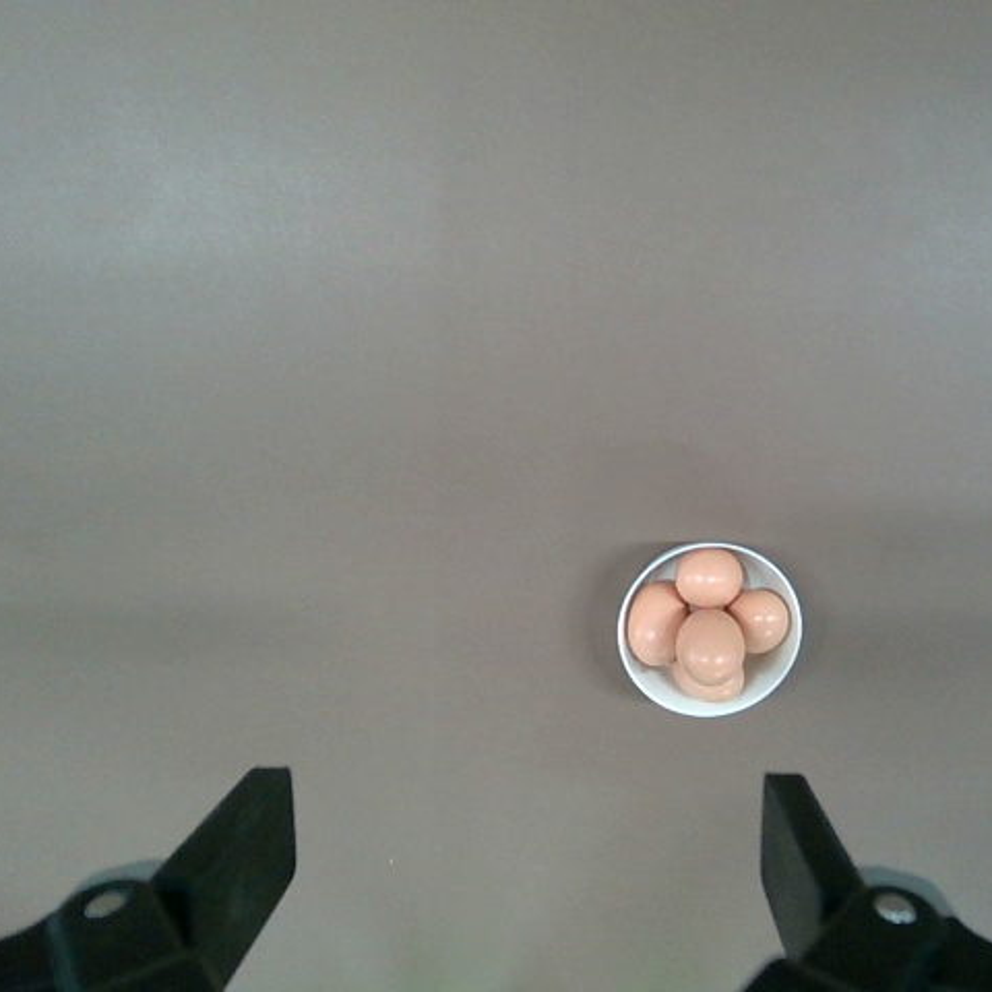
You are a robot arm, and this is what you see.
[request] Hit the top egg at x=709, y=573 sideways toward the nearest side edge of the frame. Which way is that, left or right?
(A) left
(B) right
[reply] B
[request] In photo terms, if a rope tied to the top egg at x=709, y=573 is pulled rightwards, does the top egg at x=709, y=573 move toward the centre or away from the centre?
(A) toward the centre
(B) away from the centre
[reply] B
